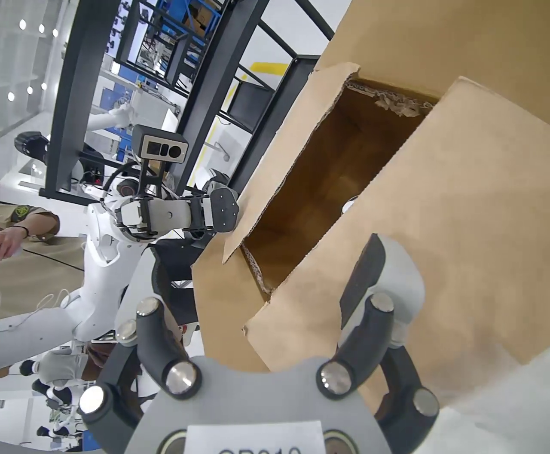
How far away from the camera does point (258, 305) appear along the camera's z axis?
0.239 metres

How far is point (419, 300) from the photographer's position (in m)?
0.074

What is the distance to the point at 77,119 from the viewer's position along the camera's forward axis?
0.545 meters

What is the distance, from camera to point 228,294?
0.911 ft

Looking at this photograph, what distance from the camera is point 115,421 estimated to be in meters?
0.055

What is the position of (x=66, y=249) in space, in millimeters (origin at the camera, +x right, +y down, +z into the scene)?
(-650, 77, 644)

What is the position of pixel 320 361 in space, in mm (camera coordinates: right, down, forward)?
(15, 41, 61)

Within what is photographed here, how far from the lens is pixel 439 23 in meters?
0.137

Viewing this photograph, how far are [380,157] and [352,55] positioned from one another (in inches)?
6.55

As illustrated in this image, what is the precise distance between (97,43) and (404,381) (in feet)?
2.759

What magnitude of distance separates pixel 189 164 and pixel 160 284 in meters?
0.618

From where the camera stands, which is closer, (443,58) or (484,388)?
(484,388)

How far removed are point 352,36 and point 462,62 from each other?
12.8 centimetres

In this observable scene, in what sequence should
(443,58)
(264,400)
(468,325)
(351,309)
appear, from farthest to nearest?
(443,58) > (468,325) > (351,309) > (264,400)

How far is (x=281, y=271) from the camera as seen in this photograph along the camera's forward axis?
0.958 feet

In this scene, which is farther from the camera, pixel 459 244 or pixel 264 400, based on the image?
pixel 459 244

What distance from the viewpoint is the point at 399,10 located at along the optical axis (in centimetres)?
16.5

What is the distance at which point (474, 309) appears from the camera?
10.0 cm

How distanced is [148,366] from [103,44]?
857 millimetres

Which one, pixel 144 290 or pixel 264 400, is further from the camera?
pixel 144 290

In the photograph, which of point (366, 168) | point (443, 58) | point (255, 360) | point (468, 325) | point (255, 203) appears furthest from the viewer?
point (366, 168)

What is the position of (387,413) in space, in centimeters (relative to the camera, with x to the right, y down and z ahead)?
(3.9, 6.1, 6.4)

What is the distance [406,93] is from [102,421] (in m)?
0.249
